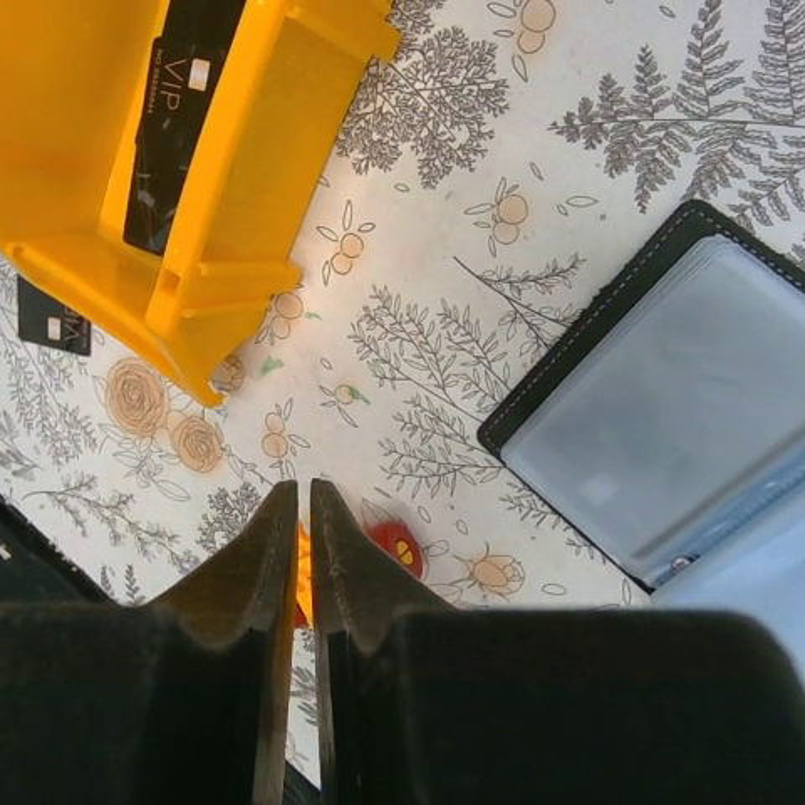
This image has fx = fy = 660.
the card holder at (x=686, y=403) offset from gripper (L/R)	11.7cm right
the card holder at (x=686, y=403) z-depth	19.9cm
